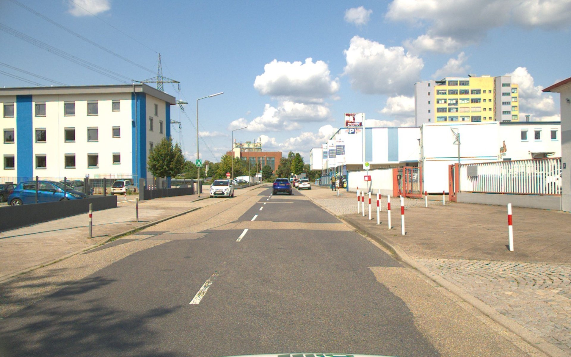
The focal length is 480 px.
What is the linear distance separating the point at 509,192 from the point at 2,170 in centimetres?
5830

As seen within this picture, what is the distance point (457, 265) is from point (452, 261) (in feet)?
1.47

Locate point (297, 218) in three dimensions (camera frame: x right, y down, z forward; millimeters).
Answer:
(322, 1742, 20499)

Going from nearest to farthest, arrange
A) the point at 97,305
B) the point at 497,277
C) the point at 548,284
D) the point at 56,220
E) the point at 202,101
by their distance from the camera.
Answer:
the point at 97,305
the point at 548,284
the point at 497,277
the point at 56,220
the point at 202,101

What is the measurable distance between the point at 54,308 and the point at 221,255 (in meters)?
4.45

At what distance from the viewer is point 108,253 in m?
11.1

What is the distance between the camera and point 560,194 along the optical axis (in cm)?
1847

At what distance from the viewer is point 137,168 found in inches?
2263

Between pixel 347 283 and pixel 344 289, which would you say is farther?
pixel 347 283

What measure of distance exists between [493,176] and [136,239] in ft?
55.4

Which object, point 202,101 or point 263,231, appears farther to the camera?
point 202,101

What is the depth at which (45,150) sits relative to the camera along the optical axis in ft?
191

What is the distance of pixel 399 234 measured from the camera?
13.1 meters

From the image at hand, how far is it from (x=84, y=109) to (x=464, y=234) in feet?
181

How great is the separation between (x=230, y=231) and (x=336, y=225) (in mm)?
4221

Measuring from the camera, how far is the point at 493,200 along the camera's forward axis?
2270 centimetres

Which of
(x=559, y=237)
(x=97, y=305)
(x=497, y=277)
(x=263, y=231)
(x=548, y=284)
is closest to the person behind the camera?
(x=97, y=305)

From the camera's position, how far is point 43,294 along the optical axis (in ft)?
23.2

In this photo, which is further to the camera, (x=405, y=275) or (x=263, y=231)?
(x=263, y=231)

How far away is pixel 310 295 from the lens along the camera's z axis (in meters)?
6.86

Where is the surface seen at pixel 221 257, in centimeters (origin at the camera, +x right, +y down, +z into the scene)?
(-143, 163, 1003)

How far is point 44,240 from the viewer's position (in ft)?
43.3

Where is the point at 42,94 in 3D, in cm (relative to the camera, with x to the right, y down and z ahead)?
(-2961, -928, 5738)
